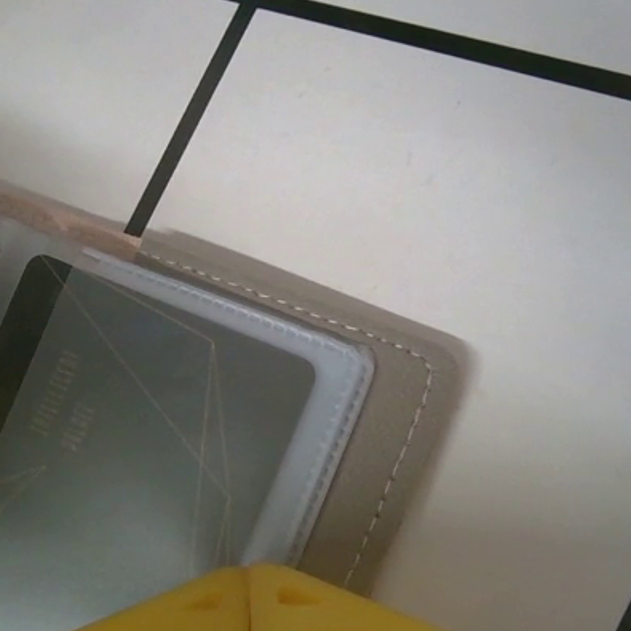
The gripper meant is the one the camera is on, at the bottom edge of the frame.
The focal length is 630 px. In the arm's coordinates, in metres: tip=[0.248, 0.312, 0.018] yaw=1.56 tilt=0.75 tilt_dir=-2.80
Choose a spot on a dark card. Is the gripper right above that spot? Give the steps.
Dark card: pixel (111, 489)
Spot straight below the gripper: (266, 594)
Error right in the image ≈ -0.022 m
Error up in the image ≈ 0.017 m
Image right, in the arm's axes = (cos(yaw), sin(yaw)) = (cos(1.56), sin(1.56)) = (0.011, 1.000)
Image up, in the arm's axes = (-sin(yaw), cos(yaw)) = (-1.000, 0.011)
Move = error right × image right + error up × image up = -0.022 × (0.011, 1.000) + 0.017 × (-1.000, 0.011) = (-0.017, -0.022) m
Goal = tip + move = (0.248, 0.312) + (-0.017, -0.022) = (0.231, 0.290) m
Length of the move = √((-0.017)² + (-0.022)²) = 0.028 m
Lined up (within 0.02 m)? 0.028 ≥ 0.02, so no
